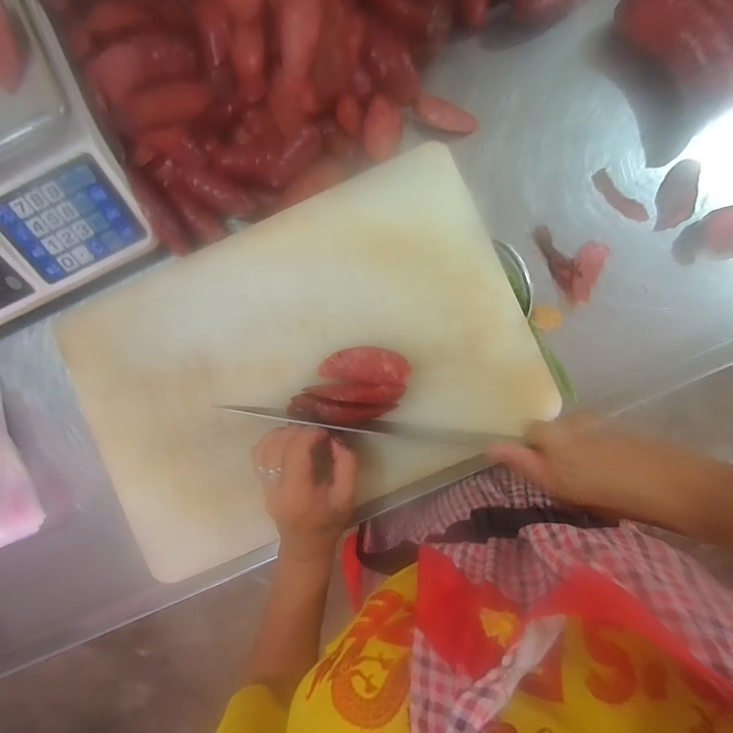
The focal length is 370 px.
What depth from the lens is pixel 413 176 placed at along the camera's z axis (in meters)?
0.354

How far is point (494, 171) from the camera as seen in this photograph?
1.231ft

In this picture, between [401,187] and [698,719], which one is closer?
[698,719]

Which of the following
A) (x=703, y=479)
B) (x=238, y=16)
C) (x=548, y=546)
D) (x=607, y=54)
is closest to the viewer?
(x=548, y=546)

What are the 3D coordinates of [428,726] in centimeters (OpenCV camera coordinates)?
(2.6, 15.1, 15.4)

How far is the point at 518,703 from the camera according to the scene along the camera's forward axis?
162mm

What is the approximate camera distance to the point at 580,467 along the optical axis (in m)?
0.265

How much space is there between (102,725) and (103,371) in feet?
5.566

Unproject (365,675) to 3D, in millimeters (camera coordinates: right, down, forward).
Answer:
(0, 149, 177)

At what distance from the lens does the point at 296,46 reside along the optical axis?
0.318 m

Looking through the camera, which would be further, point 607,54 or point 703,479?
point 607,54

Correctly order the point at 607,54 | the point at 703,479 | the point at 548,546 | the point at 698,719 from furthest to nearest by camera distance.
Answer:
1. the point at 607,54
2. the point at 703,479
3. the point at 548,546
4. the point at 698,719

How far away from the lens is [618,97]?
0.365m

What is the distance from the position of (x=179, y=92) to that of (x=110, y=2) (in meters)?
0.089

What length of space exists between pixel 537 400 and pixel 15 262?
0.518 m

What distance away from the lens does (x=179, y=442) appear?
37.2cm

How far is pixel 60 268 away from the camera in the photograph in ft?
1.212

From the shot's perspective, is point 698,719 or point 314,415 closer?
point 698,719

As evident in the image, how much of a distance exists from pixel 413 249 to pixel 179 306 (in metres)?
0.238

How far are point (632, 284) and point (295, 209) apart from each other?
34.3 centimetres

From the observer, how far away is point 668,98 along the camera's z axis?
0.352 meters

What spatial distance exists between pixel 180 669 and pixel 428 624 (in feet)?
5.110

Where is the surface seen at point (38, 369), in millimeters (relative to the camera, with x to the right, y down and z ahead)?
(-363, 4, 407)
